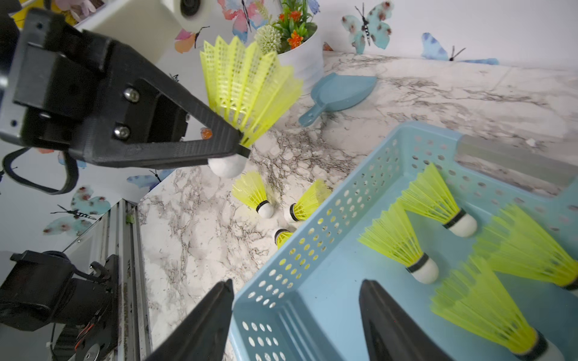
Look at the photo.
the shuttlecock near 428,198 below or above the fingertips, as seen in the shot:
above
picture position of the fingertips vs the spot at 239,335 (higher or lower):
higher
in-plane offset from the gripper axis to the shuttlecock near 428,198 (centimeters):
right: 15.3; down: 3.1
